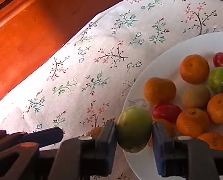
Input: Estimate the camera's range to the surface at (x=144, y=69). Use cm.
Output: Looks like 33.6 cm.
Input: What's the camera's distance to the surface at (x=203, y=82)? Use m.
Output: 0.266 m or so.
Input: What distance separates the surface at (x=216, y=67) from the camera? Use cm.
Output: The camera is 27.1 cm from the surface at (x=216, y=67).
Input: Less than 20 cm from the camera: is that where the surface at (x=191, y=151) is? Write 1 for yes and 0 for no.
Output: 1
